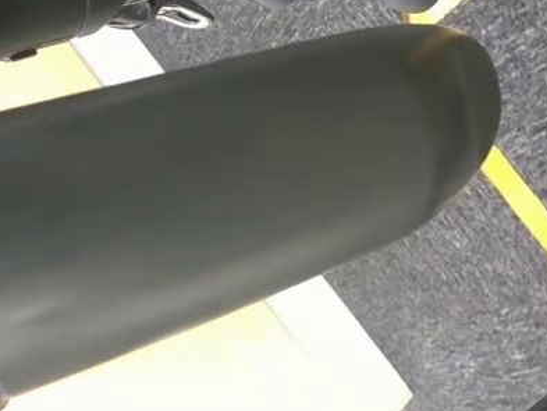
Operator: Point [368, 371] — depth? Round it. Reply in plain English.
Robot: The z-distance from the camera to point [368, 371] is 181 cm.
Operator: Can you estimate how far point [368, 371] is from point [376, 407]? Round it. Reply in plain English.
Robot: The 3D distance between point [376, 407] and point [368, 371] comes to 11 cm.
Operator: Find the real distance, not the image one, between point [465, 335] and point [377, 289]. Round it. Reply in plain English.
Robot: Taking depth into account, point [465, 335] and point [377, 289] are 23 cm apart.
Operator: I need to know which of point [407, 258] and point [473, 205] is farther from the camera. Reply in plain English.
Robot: Out of point [407, 258] and point [473, 205], the one further from the camera is point [407, 258].
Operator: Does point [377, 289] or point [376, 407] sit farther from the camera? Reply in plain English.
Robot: Between point [376, 407] and point [377, 289], the one that lies farther from the camera is point [376, 407].
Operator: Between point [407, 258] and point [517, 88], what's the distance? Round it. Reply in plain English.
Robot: distance from point [407, 258] to point [517, 88] is roughly 53 cm
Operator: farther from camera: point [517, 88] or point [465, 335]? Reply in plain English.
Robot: Of point [517, 88] and point [465, 335], the camera is farther from point [465, 335].
